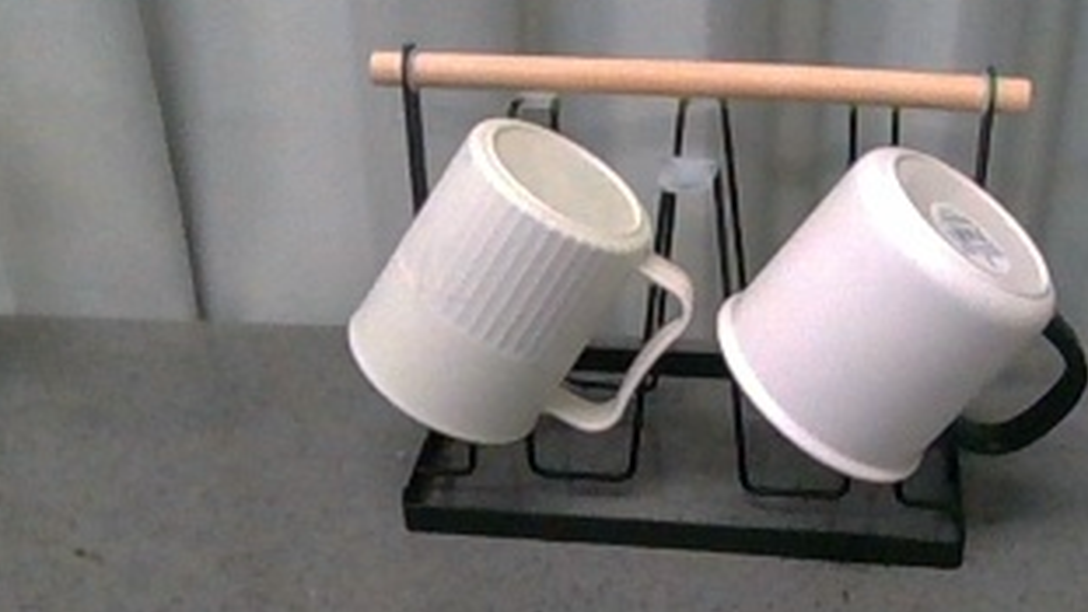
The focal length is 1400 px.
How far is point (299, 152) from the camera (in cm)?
67.4
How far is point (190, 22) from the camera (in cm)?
65.3
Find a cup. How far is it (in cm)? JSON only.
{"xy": [526, 243], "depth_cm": 47.9}
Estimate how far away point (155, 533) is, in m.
0.57
